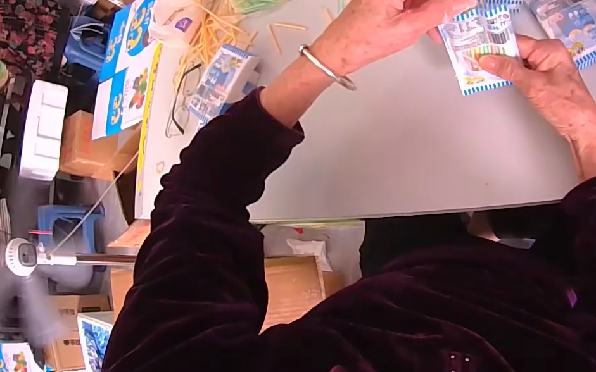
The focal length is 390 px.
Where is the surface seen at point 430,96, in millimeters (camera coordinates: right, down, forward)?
(134, -92, 373)

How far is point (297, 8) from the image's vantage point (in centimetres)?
51.0

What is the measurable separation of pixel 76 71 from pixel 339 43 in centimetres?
254.2

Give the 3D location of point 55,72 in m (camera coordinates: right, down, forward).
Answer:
(-1.459, -0.584, 1.871)

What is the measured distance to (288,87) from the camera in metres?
0.31

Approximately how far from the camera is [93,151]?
1.84m

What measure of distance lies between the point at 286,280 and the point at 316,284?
2.11 inches

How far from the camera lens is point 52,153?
5.430 feet

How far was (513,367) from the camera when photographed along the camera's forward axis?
21.6cm

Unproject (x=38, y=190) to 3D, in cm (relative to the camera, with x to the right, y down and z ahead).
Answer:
(-146.1, 6.8, 180.1)

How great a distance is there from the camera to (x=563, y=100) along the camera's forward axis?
249 millimetres

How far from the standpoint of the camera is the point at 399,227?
0.65 metres

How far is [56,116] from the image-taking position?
67.86 inches

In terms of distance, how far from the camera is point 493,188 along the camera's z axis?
13.72 inches

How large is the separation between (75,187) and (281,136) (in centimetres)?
239.5
